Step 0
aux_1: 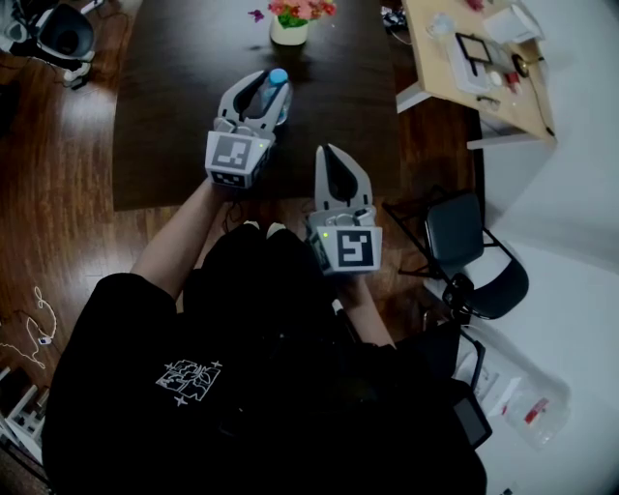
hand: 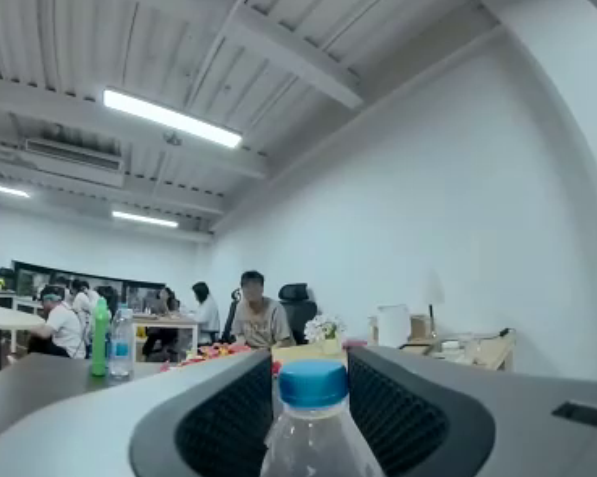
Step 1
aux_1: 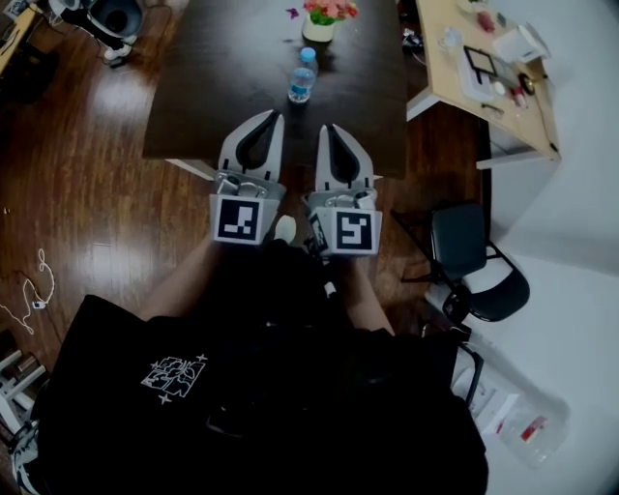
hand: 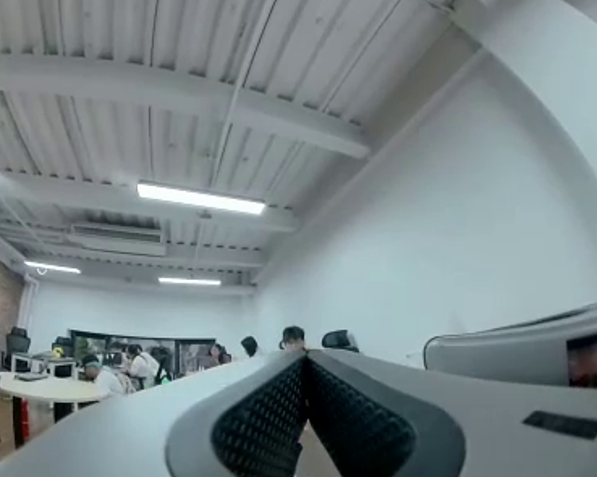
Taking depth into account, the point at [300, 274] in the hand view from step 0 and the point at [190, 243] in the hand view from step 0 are 377 centimeters apart.
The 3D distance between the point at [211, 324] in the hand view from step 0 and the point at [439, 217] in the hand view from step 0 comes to 301 centimeters.
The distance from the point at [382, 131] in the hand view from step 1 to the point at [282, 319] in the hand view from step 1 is 339 centimeters.
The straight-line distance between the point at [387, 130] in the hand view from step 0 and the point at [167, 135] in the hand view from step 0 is 211 centimeters.
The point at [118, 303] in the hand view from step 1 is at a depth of 447 centimeters.
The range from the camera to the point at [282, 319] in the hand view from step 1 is 421 centimeters.
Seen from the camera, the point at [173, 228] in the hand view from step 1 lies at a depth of 406 centimeters.
